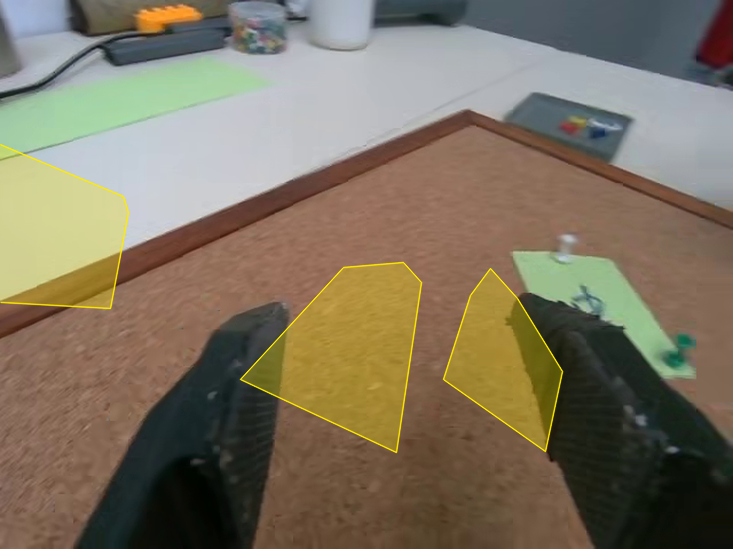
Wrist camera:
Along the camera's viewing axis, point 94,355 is 159mm out.
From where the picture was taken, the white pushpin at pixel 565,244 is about 226mm away.
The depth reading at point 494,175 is 286mm.
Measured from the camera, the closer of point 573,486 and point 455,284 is point 573,486.
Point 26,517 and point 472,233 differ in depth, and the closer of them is point 26,517.
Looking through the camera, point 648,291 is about 211mm away.
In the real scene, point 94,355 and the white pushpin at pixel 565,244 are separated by 213mm, point to point.
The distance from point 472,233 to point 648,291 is 87mm.
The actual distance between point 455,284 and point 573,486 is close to 130mm.
